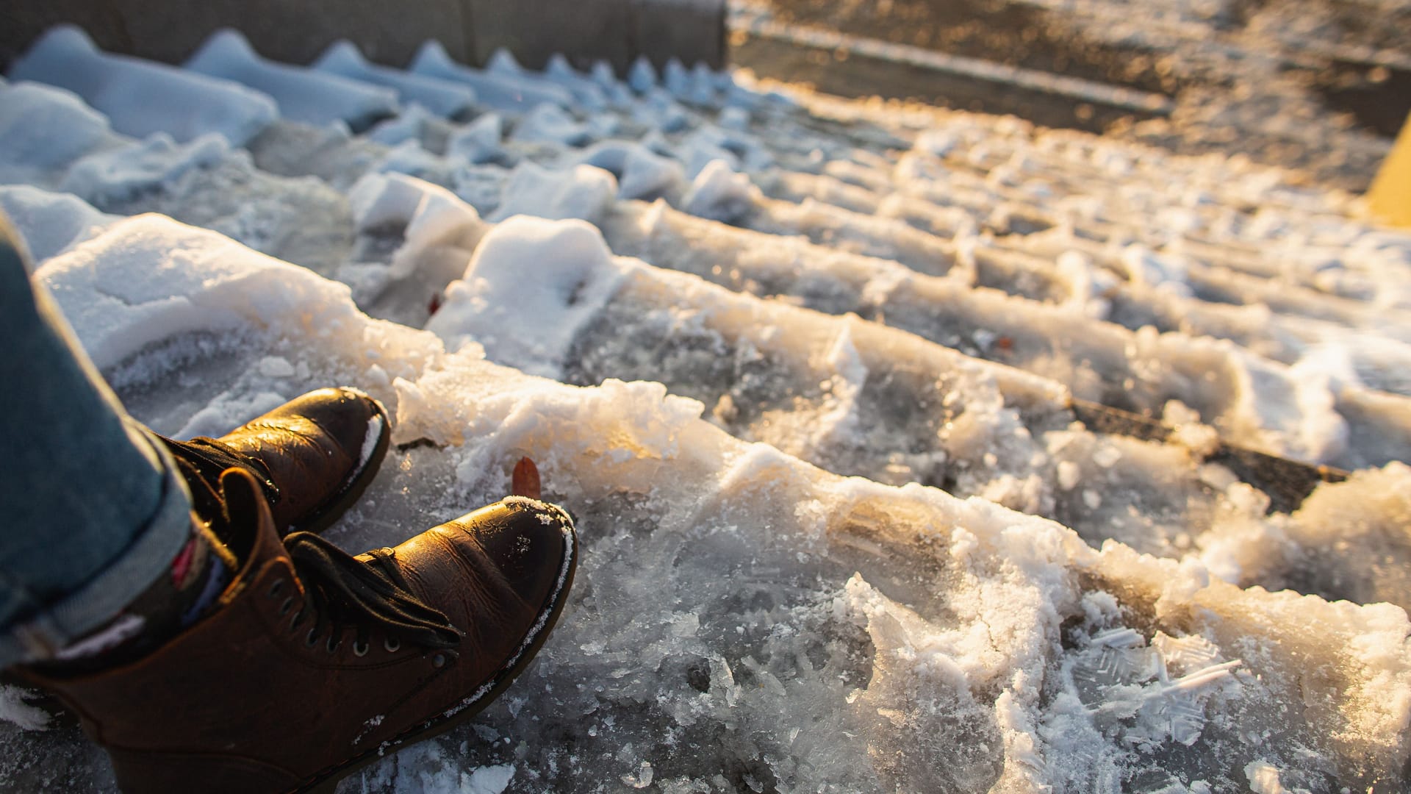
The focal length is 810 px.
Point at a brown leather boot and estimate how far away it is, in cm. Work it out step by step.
Pixel: (331, 651)
Edges: (93, 737), (576, 550)
Span in pixels = √((576 - 93)² + (737 - 550)²) = 518 px
Physical span ≈ 26.0 cm
Distance from the camera = focal length × physical span / span in pixels = 810 × 26.0 / 518 = 40.7 cm
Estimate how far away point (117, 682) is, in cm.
33.4
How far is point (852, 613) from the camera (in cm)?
49.7
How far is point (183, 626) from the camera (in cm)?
34.8
